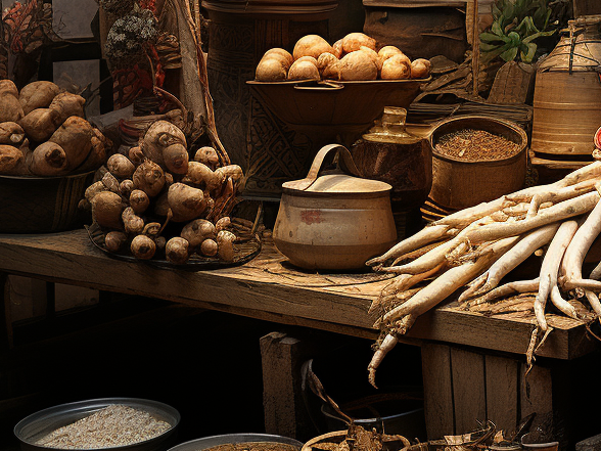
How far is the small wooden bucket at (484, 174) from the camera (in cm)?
325.0
